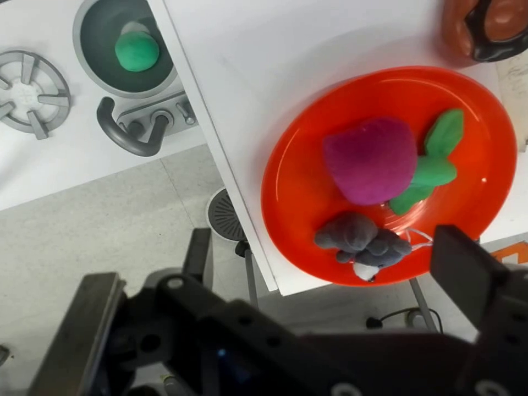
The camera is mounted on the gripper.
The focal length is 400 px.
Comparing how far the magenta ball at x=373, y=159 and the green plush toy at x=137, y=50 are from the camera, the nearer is the magenta ball.
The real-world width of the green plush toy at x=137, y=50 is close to 2.4 inches.
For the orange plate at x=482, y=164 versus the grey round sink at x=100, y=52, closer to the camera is the orange plate.
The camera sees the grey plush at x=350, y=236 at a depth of 11.7 inches.
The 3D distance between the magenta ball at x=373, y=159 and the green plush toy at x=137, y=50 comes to 17.0 inches.
